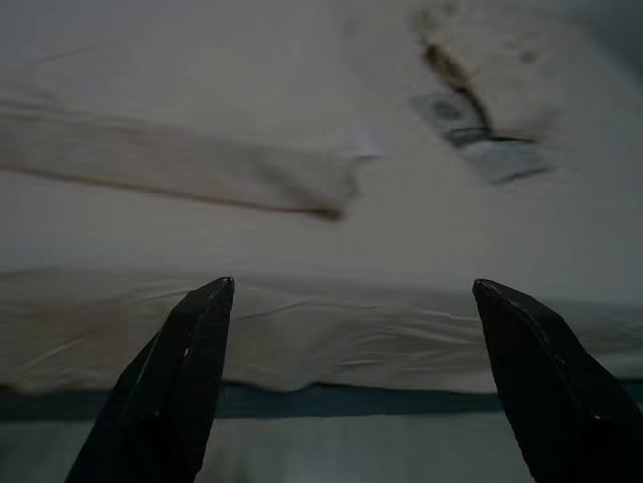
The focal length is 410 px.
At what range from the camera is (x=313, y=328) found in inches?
17.61

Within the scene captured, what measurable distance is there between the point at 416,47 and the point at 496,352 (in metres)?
0.822

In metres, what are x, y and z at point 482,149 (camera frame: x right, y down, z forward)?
(0.244, -0.131, 0.619)

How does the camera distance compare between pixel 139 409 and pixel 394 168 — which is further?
pixel 394 168

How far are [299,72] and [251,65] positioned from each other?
0.177 feet

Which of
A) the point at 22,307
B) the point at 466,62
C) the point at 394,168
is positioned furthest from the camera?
the point at 466,62

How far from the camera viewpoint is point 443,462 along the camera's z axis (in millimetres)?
775

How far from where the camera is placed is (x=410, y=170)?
0.555m

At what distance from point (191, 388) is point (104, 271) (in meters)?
0.363

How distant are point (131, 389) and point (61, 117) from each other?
1.366ft

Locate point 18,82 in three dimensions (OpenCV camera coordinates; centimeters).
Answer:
(-30.0, -15.1, 39.8)

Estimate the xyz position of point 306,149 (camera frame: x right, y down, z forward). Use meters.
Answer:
(-0.016, -0.086, 0.407)

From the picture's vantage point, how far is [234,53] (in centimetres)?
45.9

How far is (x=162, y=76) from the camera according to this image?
0.425 metres

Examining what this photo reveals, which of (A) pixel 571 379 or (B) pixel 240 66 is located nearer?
(A) pixel 571 379

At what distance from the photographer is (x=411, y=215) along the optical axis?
1.640 feet

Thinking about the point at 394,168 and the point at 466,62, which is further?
the point at 466,62

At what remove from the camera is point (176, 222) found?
0.424 meters

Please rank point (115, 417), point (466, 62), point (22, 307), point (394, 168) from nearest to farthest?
point (115, 417) < point (22, 307) < point (394, 168) < point (466, 62)

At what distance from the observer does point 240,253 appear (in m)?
0.415

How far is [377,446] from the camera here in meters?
0.785

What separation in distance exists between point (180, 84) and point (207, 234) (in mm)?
160

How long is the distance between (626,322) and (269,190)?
45.6 centimetres
